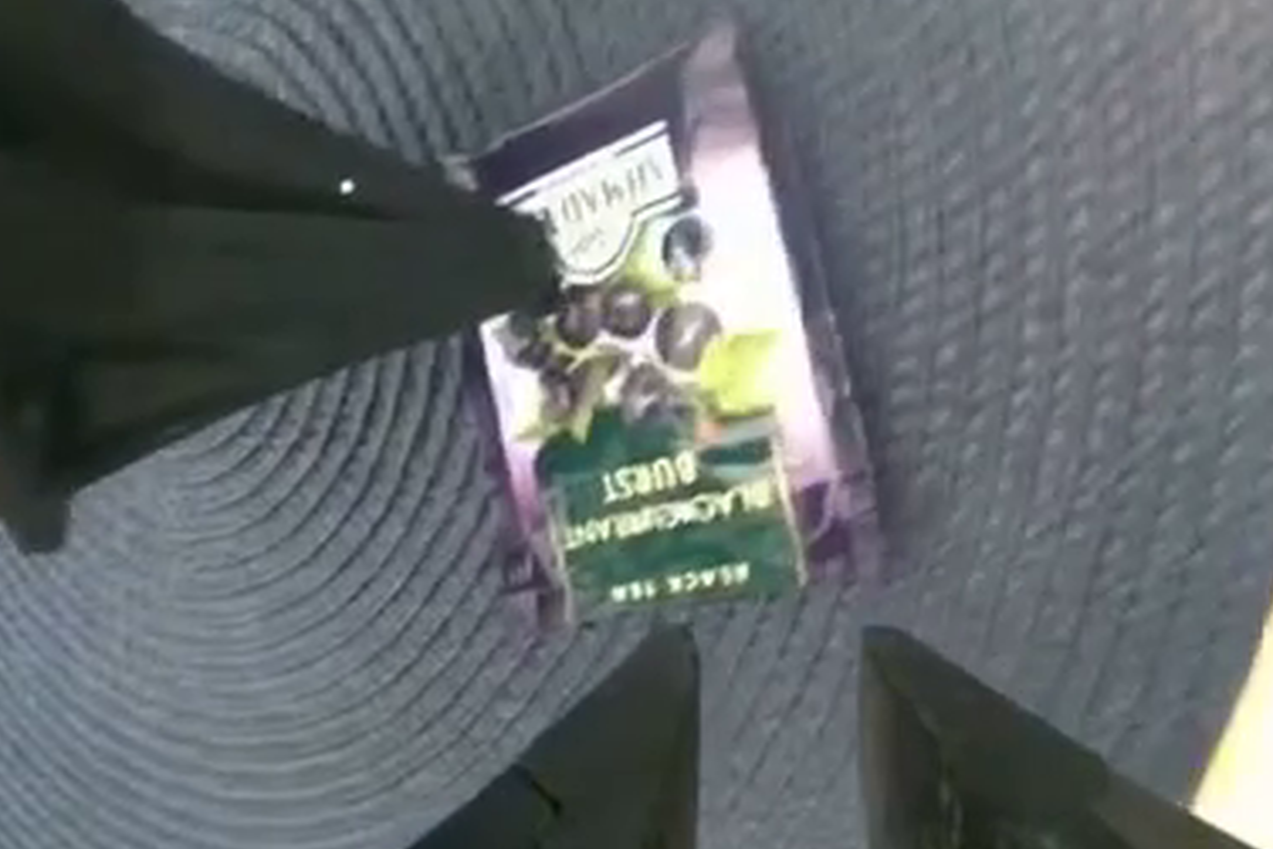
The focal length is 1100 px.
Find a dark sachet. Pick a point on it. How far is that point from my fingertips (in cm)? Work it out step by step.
Where the fingertips would meet: pixel (797, 677), depth ≈ 10.9 cm
Dark sachet: pixel (675, 421), depth ≈ 15.7 cm
Ahead = object depth - fingertip depth = 15.7 - 10.9 = 4.8 cm
Right of the fingertips ≈ -1.3 cm
Down from the fingertips ≈ -2.8 cm
Distance = √(ahead² + right² + down²) = √(4.8² + (-1.3)² + (-2.8)²) = 5.7 cm
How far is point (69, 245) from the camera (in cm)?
14.1
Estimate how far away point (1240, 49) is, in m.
0.13
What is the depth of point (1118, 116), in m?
0.13
